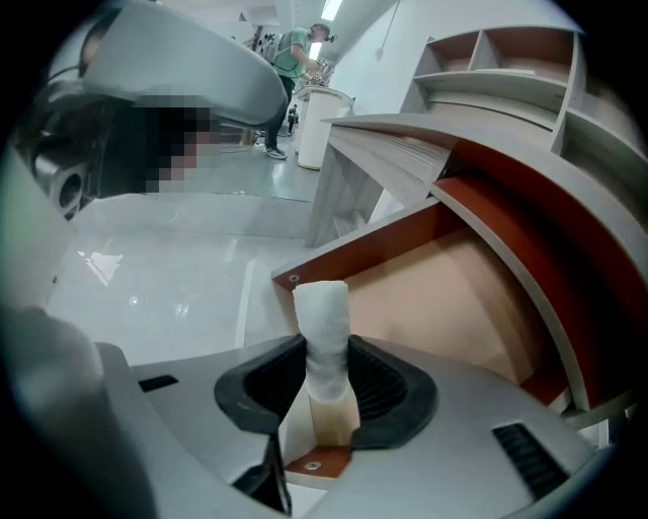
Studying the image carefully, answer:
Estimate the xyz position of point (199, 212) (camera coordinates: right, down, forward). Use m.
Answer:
(-0.737, -0.280, 0.725)

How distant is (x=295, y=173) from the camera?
115.3 cm

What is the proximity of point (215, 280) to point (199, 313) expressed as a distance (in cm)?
17.8

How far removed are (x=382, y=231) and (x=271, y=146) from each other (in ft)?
5.683

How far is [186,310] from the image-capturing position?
49.6 centimetres

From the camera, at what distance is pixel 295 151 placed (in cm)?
188.3

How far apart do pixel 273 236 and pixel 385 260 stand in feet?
2.960

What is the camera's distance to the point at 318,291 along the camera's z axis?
9.7cm

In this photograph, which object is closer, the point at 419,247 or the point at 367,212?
the point at 419,247

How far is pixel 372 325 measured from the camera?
0.480 feet

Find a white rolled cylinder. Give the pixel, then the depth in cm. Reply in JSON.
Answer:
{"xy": [322, 318], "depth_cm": 9.6}

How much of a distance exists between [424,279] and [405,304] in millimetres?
34

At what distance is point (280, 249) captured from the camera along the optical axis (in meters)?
0.897

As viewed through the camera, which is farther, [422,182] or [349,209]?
[349,209]

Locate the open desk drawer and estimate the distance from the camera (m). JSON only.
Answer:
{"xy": [446, 295], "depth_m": 0.123}

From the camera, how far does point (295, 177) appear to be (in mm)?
1080

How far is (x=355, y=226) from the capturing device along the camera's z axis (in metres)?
0.810

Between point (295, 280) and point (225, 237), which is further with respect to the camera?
point (225, 237)

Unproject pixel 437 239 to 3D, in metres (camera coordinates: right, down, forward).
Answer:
(0.130, -0.024, 0.154)
